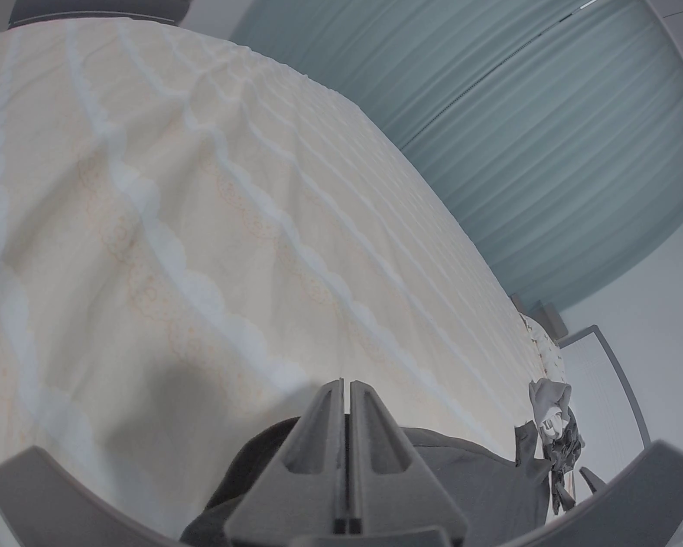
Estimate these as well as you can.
Input: What distance is the spot at pixel (260, 258) from the camera at, in inches? Leave out the unit.
Output: 5.2
Input: What distance is the spot at pixel (266, 417) from the camera at, in inches? Leave out the unit.
Output: 3.5
Input: What distance is the spot at pixel (436, 172) from the camera at, in inches? Leave out the unit.
Output: 48.4
Input: What distance is the spot at pixel (369, 162) from the camera at, in inches? Leave out the unit.
Output: 17.2
Input: What distance is the spot at pixel (281, 217) from the camera at, in inches? Leave out the unit.
Output: 6.4
Input: What distance is the spot at pixel (150, 335) from the camera at, in inches? Leave out the unit.
Output: 2.9
Input: Could you work out the distance between the spot at pixel (150, 335) and the spot at pixel (266, 417), in inches? Leave out the unit.
Output: 2.4
Input: Estimate the distance from the camera to the spot at pixel (307, 118). Use inches. Leave out the unit.
Output: 13.2
